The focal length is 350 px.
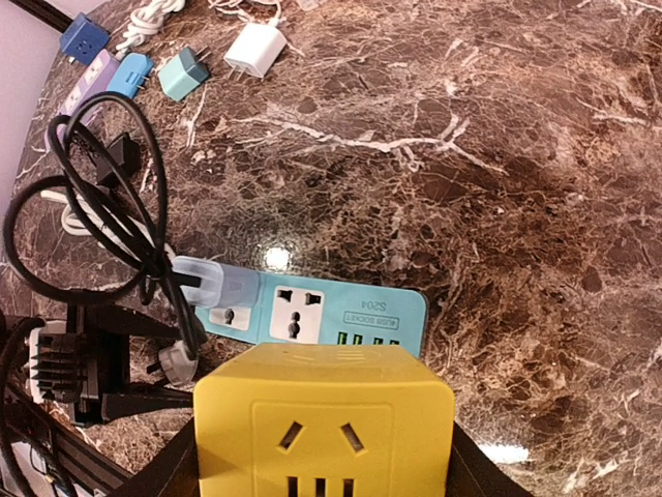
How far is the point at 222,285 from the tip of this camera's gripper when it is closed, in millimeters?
135

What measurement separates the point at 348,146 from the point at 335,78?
2.60 inches

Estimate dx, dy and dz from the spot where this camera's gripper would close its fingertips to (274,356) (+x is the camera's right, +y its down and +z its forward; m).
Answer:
(-0.015, -0.019, 0.010)

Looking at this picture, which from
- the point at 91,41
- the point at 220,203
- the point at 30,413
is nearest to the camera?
the point at 220,203

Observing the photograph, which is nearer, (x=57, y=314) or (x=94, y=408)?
(x=94, y=408)

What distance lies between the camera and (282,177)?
0.271m

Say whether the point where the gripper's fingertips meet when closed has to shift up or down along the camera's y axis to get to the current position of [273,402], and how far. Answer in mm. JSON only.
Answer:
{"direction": "up", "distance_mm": 17}

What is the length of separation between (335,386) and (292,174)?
214 mm

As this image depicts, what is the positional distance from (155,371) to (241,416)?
25.6 centimetres

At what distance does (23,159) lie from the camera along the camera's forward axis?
1.567ft

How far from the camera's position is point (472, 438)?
7.9 cm

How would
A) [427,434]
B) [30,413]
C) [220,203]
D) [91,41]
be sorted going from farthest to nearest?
[91,41] > [30,413] > [220,203] > [427,434]

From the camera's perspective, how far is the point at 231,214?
283 mm

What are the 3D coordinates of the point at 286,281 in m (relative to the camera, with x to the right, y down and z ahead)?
(-0.023, 0.020, 0.225)

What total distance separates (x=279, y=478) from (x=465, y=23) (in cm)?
32.0

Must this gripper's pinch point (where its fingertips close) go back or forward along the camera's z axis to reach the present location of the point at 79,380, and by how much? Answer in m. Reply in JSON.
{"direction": "forward", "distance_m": 0.054}

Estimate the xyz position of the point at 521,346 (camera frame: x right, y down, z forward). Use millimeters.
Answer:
(128, 62, 196)

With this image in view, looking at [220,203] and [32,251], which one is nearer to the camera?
[220,203]

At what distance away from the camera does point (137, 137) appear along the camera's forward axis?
34.5 cm

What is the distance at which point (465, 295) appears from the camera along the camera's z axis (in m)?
0.214

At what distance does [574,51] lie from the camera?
0.664ft

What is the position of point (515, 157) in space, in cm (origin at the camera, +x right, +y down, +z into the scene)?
(13.3, -6.3, 21.3)

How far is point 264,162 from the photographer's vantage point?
0.279 m

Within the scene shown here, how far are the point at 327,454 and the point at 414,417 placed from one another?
0.071ft

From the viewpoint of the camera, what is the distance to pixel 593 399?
0.171m

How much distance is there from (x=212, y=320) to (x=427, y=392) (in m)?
0.194

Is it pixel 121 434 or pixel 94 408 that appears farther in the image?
pixel 121 434
